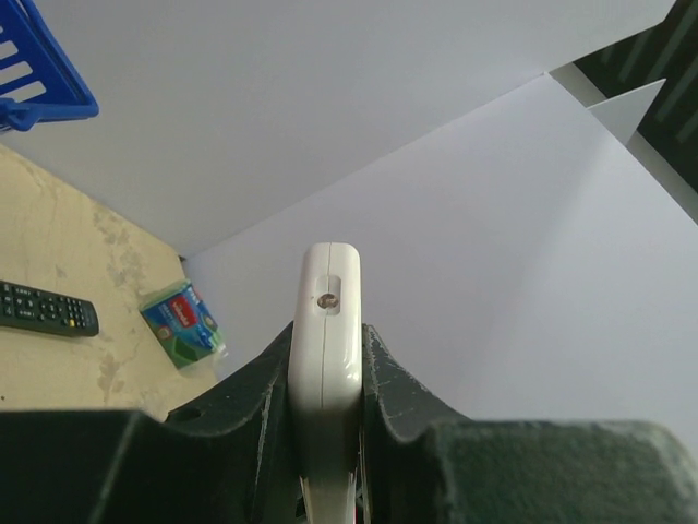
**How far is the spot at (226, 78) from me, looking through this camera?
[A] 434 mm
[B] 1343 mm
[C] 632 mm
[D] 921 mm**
[C] 632 mm

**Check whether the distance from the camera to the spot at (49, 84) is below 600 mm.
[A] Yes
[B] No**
[A] Yes

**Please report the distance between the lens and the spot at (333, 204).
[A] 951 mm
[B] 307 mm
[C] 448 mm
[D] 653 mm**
[A] 951 mm

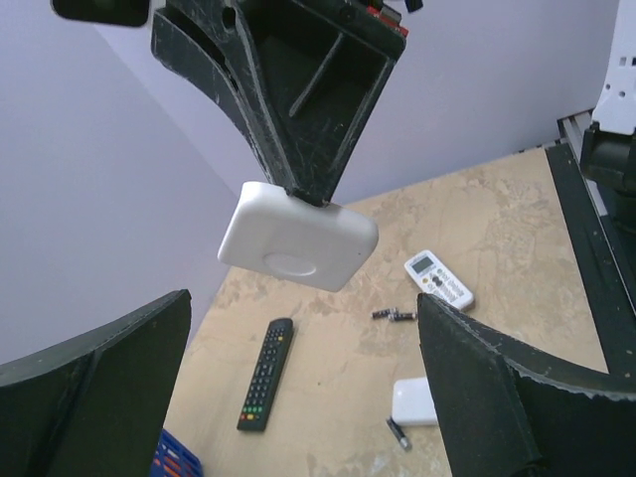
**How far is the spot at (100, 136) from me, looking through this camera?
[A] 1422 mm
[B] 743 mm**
[B] 743 mm

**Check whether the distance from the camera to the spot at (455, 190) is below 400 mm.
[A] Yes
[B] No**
[B] No

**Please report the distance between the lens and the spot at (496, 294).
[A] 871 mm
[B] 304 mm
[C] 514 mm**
[C] 514 mm

